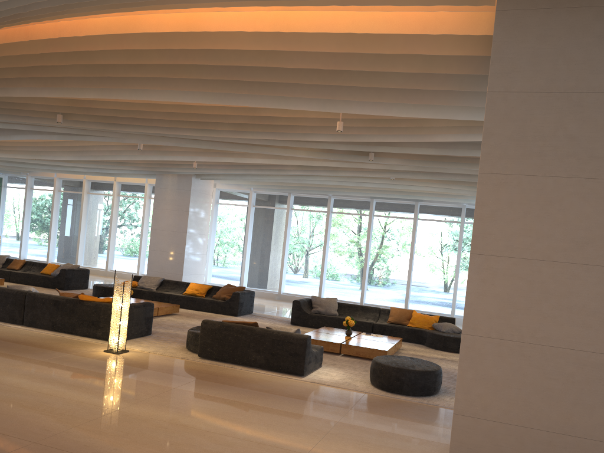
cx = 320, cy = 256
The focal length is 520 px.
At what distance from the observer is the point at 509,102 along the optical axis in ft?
13.0

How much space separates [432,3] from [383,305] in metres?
12.4

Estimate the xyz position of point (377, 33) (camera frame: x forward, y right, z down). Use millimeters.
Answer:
(5043, 556, -2154)

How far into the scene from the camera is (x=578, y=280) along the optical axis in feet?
12.5

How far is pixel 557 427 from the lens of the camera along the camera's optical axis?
3.83 m

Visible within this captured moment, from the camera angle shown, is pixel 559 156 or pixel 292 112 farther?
pixel 292 112

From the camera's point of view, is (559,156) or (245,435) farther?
(245,435)

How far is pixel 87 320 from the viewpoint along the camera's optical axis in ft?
27.2

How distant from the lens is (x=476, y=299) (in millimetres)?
4021

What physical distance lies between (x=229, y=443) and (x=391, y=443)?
1542mm

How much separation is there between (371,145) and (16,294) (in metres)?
6.43

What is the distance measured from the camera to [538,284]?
12.8 ft

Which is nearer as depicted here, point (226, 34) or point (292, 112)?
point (226, 34)

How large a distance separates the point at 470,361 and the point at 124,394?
3.75 metres

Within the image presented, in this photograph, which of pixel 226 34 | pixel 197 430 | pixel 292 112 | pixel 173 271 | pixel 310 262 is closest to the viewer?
pixel 197 430

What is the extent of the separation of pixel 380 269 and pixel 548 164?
1244cm

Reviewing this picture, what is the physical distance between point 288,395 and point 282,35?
13.4 ft

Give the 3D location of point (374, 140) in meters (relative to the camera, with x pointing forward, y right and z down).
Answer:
(7.96, 0.83, -1.77)

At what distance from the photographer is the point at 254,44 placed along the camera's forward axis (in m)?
5.57

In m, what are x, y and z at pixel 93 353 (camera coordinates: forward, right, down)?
(7.42, -3.22, 1.37)

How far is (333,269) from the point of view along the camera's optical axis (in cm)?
1674

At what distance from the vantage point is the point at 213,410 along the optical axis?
5.48 m

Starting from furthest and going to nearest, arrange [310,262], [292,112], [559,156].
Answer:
[310,262] → [292,112] → [559,156]
